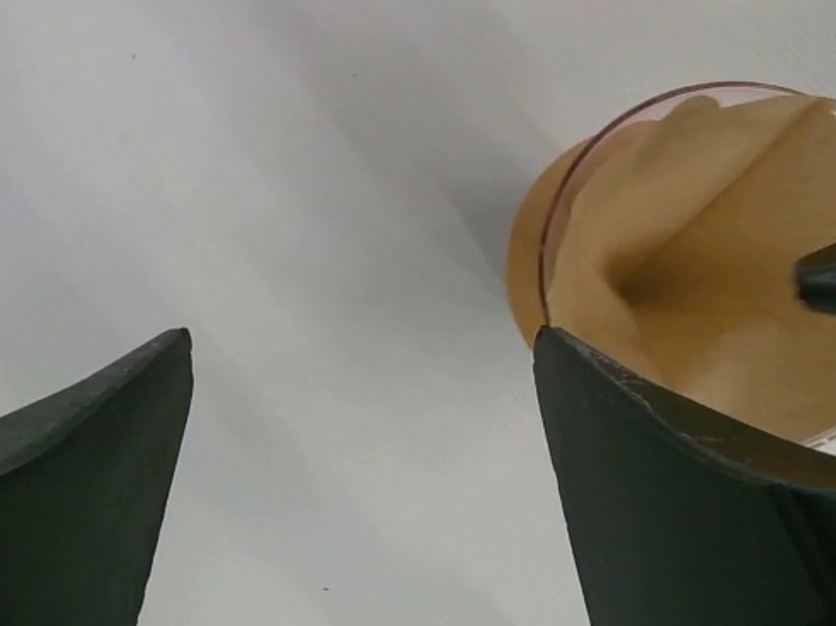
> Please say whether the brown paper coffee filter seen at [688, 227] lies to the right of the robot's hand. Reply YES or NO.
YES.
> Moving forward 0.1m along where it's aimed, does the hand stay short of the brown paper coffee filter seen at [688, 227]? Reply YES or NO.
NO.
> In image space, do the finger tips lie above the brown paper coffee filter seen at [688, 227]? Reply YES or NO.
NO.
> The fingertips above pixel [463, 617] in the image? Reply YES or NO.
YES.
